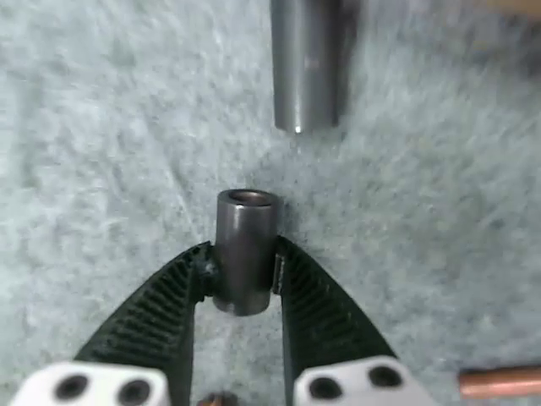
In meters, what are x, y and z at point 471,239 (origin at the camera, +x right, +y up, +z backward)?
(0.069, -0.014, -0.130)

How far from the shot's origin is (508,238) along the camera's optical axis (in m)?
0.129

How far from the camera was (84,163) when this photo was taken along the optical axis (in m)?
0.127

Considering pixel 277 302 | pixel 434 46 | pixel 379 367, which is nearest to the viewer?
pixel 379 367

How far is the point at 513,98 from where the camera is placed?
0.113 m

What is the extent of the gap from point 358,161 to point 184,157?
56 mm

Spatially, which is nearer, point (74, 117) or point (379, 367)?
point (379, 367)

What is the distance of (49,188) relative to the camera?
132mm

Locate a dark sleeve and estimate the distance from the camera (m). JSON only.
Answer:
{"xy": [244, 249], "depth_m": 0.116}

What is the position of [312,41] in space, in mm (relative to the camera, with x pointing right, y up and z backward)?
(13, 42, -104)

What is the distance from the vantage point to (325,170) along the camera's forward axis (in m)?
0.123

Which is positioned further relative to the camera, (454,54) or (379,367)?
(454,54)

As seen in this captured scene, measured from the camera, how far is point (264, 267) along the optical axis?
12.1 cm

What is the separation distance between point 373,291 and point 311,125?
0.066m

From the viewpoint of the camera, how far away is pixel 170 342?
0.087 metres

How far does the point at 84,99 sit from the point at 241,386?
0.126 m

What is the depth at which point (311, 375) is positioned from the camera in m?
0.078
